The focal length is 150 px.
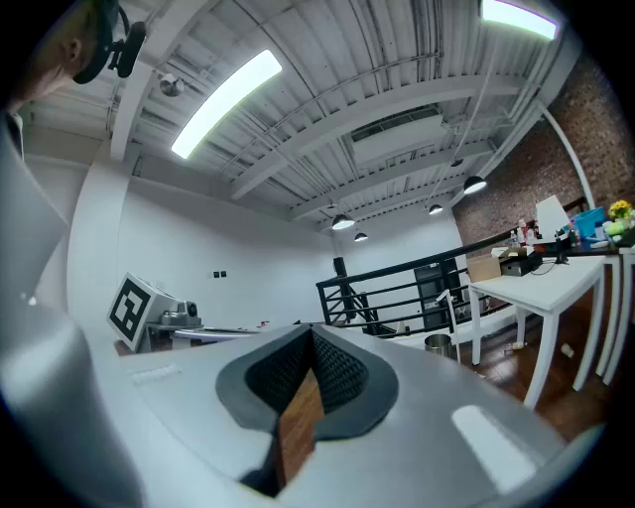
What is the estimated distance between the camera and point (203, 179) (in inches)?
77.78

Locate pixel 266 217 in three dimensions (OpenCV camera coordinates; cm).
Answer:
(-108.0, -73.1, 326.3)

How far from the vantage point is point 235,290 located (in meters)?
2.23

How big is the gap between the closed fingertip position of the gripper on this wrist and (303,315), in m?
3.90

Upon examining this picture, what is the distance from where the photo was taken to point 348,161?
8.606 feet

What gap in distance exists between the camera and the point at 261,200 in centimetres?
319.7

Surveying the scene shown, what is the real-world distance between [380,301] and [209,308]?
6488 mm

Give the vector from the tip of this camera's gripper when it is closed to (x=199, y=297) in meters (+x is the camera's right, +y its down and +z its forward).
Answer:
(-1.550, 0.591, 1.600)

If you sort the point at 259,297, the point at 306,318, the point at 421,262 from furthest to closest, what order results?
the point at 306,318 → the point at 259,297 → the point at 421,262

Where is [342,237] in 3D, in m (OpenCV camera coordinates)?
(1.344, -0.585, 6.938)

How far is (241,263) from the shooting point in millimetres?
2459

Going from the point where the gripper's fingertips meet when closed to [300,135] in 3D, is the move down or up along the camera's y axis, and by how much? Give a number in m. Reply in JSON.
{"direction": "up", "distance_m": 1.606}

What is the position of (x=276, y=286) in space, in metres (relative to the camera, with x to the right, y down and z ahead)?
(-0.801, 0.767, 3.071)

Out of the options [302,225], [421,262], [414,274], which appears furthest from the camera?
[414,274]

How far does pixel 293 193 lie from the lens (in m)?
3.41

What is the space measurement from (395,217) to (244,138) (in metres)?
6.16

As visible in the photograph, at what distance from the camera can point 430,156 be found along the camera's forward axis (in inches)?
99.14

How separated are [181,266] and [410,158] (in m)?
4.61

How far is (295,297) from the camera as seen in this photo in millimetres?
3545

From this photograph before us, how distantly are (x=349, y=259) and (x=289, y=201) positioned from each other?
4161mm

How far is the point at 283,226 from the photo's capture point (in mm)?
3751

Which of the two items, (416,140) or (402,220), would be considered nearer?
(416,140)

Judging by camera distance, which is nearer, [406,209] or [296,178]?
[296,178]

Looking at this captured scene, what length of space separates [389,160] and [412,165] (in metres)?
0.57

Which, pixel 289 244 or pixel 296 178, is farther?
pixel 289 244

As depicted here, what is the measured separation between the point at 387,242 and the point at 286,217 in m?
4.45

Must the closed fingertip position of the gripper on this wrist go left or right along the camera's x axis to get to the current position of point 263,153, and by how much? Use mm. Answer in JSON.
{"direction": "left", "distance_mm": 770}
